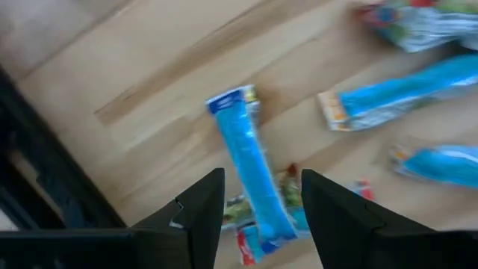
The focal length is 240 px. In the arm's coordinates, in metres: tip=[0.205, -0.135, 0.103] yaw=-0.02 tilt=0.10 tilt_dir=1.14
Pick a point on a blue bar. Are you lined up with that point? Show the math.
Blue bar: at (250, 172)
Going straight down, the gripper lands at: (250, 133)
Gap right in the image ~ 0.000 m
Gap up in the image ~ -0.028 m
Image right, in the arm's axes = (cos(yaw), sin(yaw)) = (cos(-0.02), sin(-0.02)) = (1.000, -0.020)
Image up, in the arm's axes = (-sin(yaw), cos(yaw)) = (0.020, 1.000)
Move = gap right * image right + gap up * image up = 0.000 * (1.000, -0.020) + (-0.028) * (0.020, 1.000) = (-0.001, -0.028) m
New position = tip + move = (0.205, -0.135) + (-0.001, -0.028) = (0.204, -0.163) m
Distance to move = sqrt((-0.001)**2 + (-0.028)**2) = 0.028 m
Lined up (within 0.02 m)? 0.028 >= 0.02, so no
